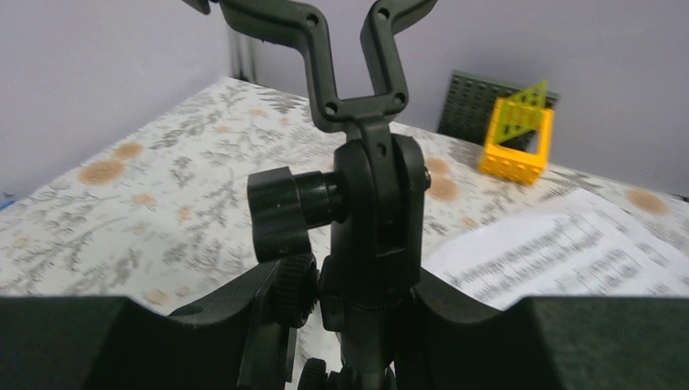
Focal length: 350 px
fingertip-to-mic holder at pixel (x=369, y=175) distance - 7.3 cm
